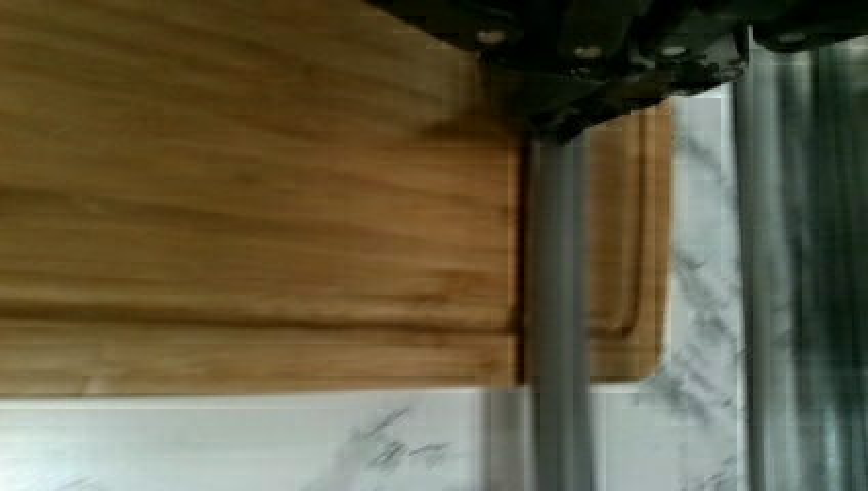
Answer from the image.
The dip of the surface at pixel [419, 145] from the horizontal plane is 2°.
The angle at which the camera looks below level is 55°.
